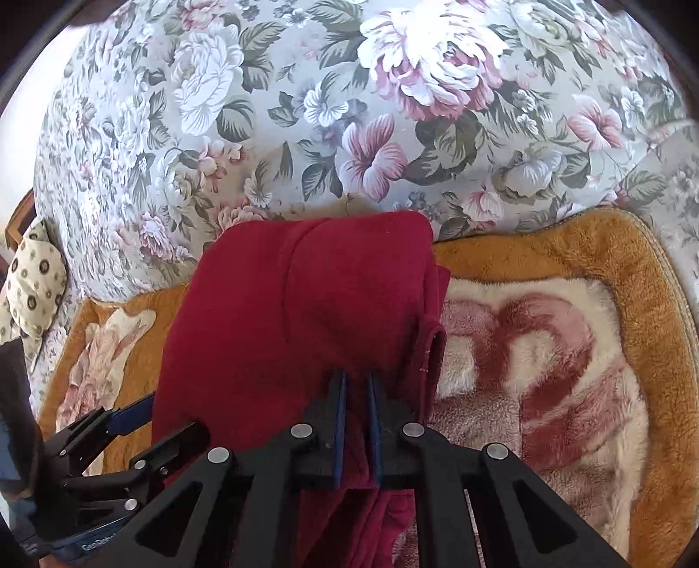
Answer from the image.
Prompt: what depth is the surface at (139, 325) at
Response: Around 32.7 cm.

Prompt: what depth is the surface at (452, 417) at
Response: Around 13.7 cm.

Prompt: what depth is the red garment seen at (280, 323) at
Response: Around 13.0 cm.

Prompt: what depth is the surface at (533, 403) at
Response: Around 12.2 cm.

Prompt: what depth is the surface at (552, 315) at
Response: Around 14.2 cm.

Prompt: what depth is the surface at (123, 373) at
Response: Around 27.3 cm.

